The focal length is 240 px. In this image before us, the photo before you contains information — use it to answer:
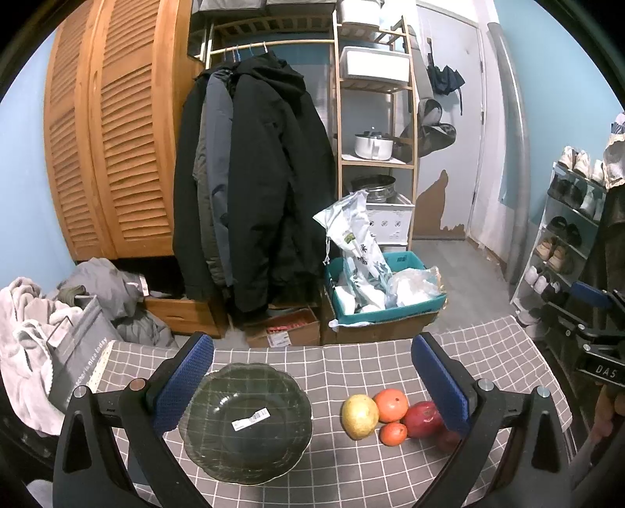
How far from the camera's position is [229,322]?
3.345ft

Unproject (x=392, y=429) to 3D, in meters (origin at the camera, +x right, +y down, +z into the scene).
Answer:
(0.135, 0.275, 0.311)

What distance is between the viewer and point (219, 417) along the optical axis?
0.37m

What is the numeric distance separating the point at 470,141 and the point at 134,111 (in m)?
2.05

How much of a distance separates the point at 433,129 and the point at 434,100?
0.465ft

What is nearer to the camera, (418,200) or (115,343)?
(115,343)

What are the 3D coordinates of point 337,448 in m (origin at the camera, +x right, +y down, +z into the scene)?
(0.044, 0.303, 0.305)

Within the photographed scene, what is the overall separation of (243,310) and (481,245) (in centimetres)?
190.6

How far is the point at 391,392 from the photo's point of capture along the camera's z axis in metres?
0.36

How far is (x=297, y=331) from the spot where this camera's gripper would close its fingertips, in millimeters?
739

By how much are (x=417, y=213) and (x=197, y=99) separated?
1653 millimetres

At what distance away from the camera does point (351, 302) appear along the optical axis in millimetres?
713

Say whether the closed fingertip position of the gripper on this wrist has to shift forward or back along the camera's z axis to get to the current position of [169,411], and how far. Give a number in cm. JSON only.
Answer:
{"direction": "back", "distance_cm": 6.7}

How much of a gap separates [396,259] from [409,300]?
0.23 m

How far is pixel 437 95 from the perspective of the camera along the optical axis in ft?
3.94

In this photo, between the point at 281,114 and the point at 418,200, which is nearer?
the point at 281,114

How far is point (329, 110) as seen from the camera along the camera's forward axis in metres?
0.92

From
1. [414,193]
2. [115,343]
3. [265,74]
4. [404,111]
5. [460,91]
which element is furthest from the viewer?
[460,91]

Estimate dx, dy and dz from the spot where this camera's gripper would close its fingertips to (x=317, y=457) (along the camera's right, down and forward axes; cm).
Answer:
(1.1, 28.1, 16.5)

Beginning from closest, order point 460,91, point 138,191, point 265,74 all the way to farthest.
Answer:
point 265,74 < point 138,191 < point 460,91

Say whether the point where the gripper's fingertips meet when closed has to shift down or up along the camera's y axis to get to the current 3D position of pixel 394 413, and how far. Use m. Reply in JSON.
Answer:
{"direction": "down", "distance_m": 0.222}

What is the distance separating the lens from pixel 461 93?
1.17 m

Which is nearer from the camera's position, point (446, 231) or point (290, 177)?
point (290, 177)

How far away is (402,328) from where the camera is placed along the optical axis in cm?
69.2

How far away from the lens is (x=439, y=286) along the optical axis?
643mm

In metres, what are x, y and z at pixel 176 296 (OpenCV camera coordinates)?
(-0.568, 0.137, 0.898)

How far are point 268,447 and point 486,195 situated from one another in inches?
81.56
